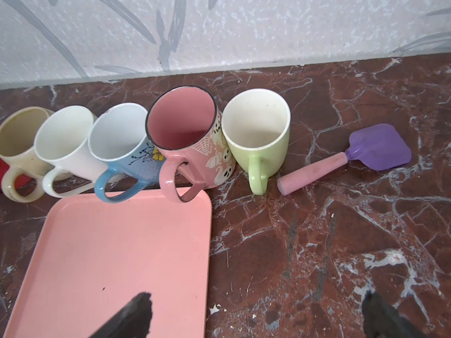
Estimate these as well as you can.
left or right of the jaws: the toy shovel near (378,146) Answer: right
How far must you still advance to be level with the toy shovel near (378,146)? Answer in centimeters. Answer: 23.4 centimeters
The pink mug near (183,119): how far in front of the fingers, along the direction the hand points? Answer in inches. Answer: 9.1 inches
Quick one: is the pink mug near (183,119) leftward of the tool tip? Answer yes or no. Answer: yes
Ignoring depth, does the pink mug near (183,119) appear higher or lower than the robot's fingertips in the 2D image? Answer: higher
